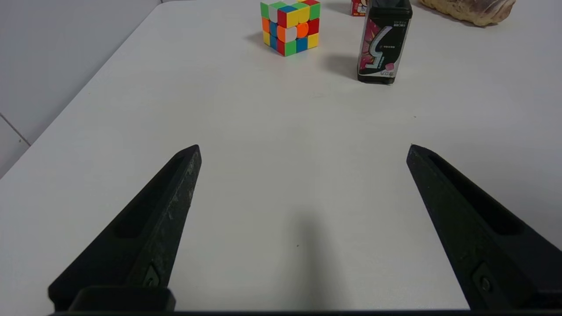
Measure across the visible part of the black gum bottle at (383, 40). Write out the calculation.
Real span ≈ 4.1 cm
Opposite edges: (362, 37), (404, 44)
Span in pixels = √((404 − 362)² + (44 − 37)²) = 43 px
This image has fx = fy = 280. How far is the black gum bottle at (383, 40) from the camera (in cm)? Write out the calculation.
Distance = focal length × real span / span in pixels = 280 × 4.1 / 43 = 26.7 cm
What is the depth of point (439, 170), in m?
0.101
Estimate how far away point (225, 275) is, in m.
0.172
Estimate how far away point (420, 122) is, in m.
0.267
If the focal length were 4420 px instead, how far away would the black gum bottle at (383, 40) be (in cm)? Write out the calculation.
Distance = focal length × real span / span in pixels = 4420 × 4.1 / 43 = 421.4 cm
